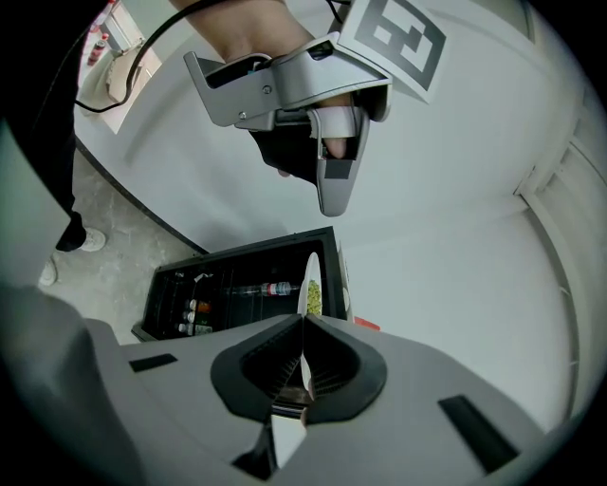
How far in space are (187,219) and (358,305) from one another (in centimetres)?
104.5

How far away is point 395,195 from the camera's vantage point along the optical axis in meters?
0.62

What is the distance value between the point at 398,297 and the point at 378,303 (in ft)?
0.32

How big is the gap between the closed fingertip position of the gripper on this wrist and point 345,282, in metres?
0.21

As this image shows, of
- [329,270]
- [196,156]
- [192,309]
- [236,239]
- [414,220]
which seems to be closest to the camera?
[329,270]

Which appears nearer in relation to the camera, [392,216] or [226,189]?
[226,189]

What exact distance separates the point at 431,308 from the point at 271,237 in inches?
36.30

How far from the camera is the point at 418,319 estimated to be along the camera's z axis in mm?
485

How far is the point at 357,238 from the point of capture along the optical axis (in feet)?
2.50

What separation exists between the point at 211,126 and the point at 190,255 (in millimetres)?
885

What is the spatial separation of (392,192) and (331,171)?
0.67 meters

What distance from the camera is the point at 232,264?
0.49m

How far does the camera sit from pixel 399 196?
0.62 meters

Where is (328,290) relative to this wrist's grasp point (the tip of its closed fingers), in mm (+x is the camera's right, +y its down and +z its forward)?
(58, 46, 190)

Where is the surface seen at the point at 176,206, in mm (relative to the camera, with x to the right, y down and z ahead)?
(-713, -214, 631)

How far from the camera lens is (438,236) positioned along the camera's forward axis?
2.016 ft

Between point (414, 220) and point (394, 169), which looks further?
point (414, 220)

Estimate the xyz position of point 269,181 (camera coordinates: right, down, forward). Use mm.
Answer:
(-149, -271, 578)

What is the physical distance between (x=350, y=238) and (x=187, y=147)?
888mm

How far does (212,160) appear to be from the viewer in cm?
48.1

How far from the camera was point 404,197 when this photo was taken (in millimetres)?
627

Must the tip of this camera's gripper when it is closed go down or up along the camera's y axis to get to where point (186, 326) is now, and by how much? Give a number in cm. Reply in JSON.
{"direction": "down", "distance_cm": 34.5}

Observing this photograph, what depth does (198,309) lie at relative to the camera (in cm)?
60.2

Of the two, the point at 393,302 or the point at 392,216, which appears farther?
the point at 392,216

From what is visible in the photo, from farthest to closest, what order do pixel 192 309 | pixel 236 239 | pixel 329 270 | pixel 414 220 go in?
pixel 236 239, pixel 414 220, pixel 192 309, pixel 329 270

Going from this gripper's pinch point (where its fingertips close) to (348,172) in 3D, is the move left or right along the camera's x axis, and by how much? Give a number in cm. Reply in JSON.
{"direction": "right", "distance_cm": 4.0}

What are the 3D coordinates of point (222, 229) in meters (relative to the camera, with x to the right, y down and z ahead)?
(-0.500, -0.095, 0.801)
